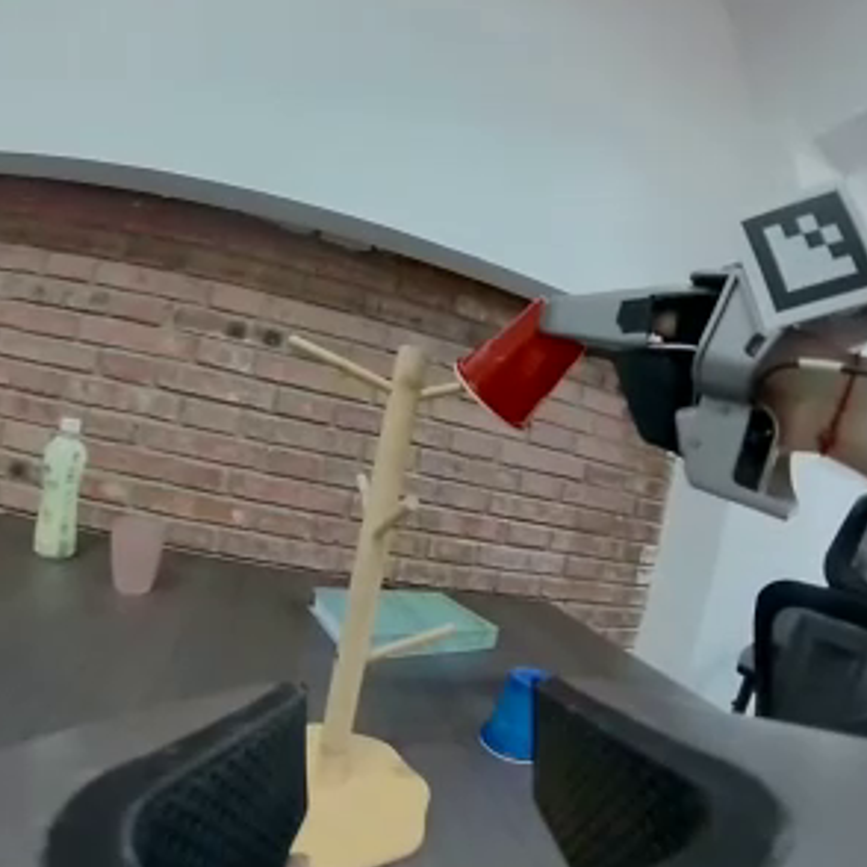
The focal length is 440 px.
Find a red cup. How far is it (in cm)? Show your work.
Pixel: (514, 361)
Endpoints: (497, 336), (545, 396)
Size in pixels = sqrt((545 - 497)^2 + (396 - 336)^2) = 77 px
True size: about 5.0 cm
Distance from the camera = focal length * true size / size in pixels = 440 * 5.0 / 77 = 28.6 cm
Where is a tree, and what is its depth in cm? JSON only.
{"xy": [367, 591], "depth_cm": 28.9}
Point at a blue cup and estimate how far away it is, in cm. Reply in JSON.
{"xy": [514, 715], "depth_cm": 39.5}
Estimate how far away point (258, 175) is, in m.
0.689
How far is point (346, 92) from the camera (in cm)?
71.7
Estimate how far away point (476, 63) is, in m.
0.780
